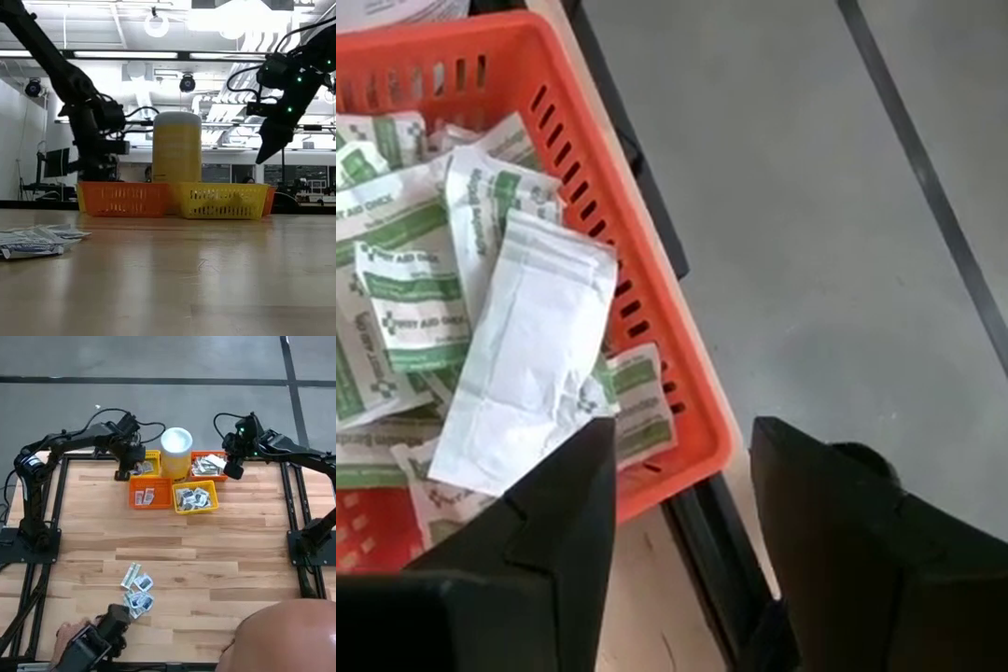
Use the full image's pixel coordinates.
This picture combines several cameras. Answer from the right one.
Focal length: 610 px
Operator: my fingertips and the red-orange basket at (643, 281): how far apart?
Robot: 8.4 centimetres.
